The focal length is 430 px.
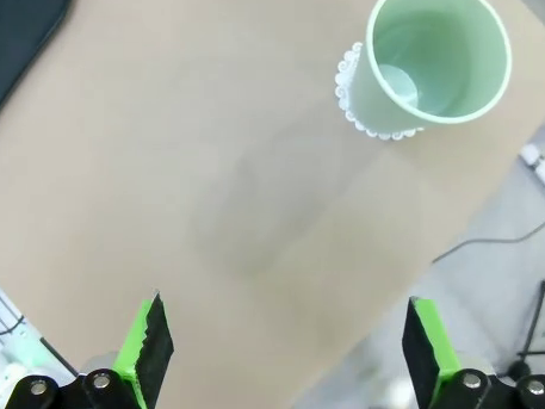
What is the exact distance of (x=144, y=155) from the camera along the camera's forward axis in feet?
1.264

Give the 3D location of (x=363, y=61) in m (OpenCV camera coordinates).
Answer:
(0.054, -0.084, 0.242)

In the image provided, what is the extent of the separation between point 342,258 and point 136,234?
0.191m

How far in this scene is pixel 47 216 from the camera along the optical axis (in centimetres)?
39.2

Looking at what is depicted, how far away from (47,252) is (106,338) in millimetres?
105

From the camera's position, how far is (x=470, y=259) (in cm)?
128.7

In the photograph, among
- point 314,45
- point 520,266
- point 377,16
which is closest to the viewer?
point 377,16

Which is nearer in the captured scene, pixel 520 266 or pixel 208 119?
pixel 208 119

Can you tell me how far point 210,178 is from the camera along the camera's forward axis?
384mm

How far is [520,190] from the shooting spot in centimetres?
126.2

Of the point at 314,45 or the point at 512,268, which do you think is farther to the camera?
the point at 512,268

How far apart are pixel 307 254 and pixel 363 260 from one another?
51 mm

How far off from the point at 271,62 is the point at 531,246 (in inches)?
50.39

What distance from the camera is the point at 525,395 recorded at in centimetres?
7.3

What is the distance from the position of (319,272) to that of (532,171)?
1.206 meters

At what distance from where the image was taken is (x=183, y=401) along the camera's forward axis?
398 millimetres

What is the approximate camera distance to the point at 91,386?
99mm

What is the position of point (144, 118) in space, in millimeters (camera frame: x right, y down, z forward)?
(-118, -79, 383)

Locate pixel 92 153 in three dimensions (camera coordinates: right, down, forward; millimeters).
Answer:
(-172, -48, 387)

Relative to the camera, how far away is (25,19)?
1.233ft

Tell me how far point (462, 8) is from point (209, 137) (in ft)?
0.783

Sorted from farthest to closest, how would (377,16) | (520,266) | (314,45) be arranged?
(520,266)
(314,45)
(377,16)
